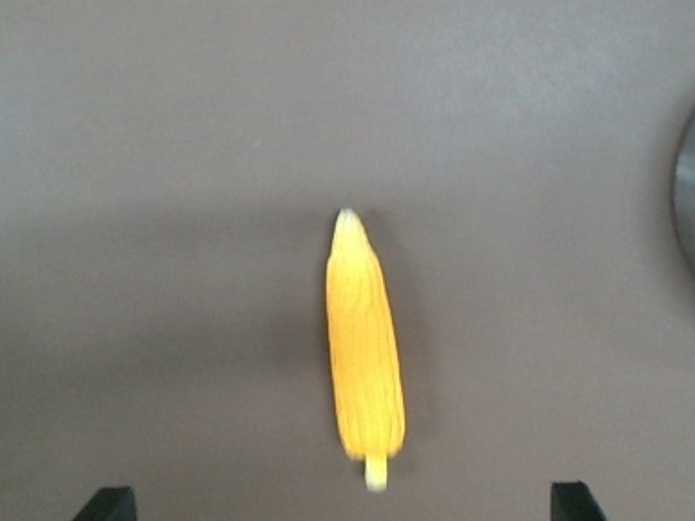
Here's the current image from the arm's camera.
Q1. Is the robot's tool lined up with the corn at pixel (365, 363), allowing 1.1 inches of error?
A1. no

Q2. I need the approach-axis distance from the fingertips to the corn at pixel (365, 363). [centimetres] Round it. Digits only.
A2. 32

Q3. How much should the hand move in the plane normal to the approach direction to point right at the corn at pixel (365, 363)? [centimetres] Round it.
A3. left: 1, then down: 7

